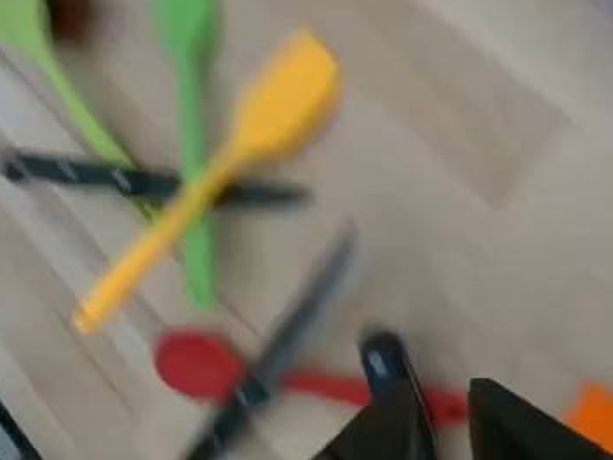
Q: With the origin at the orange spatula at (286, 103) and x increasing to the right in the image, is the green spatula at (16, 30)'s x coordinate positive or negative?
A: negative
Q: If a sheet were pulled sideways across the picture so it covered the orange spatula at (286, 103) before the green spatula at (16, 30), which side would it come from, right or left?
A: right
